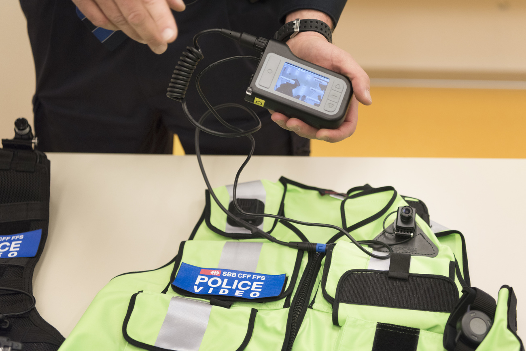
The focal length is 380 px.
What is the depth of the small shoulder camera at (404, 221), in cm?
67.4
